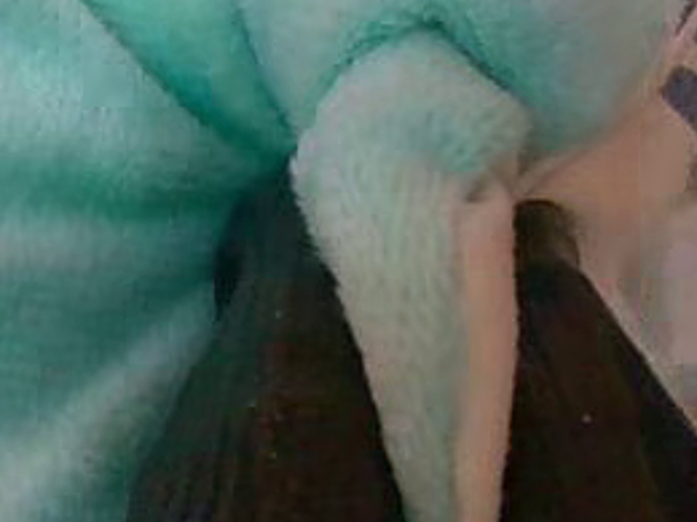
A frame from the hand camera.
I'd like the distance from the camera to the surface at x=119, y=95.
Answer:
roughly 9.1 cm
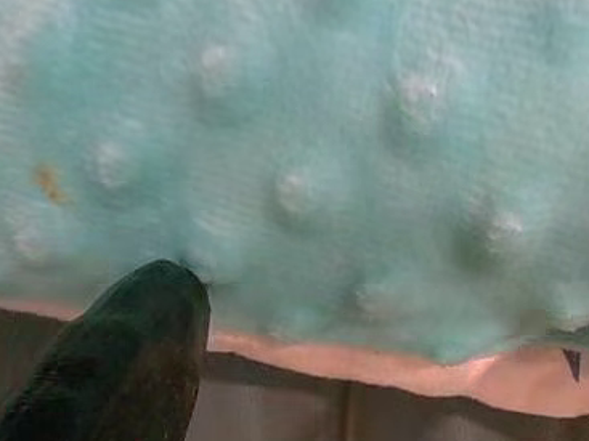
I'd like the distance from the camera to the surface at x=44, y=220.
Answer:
roughly 10.0 cm
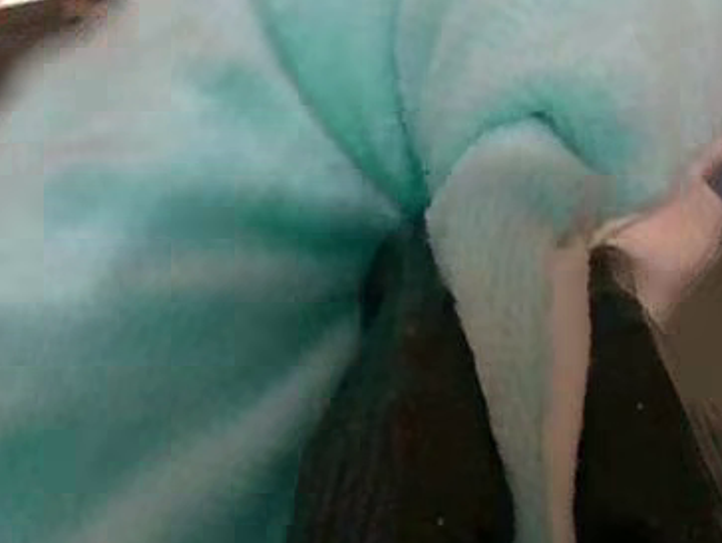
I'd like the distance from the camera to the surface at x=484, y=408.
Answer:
roughly 6.2 cm
